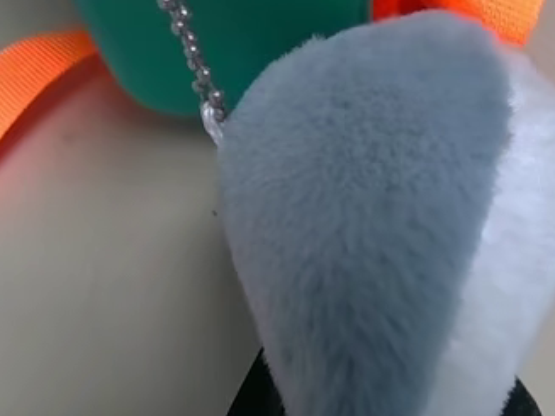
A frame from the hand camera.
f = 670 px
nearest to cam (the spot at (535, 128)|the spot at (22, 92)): the spot at (535, 128)
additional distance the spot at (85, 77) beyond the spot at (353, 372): 0.121m
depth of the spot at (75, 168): 0.177m
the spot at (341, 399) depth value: 0.069m
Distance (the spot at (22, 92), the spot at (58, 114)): 0.013m
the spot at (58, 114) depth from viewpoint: 0.185m
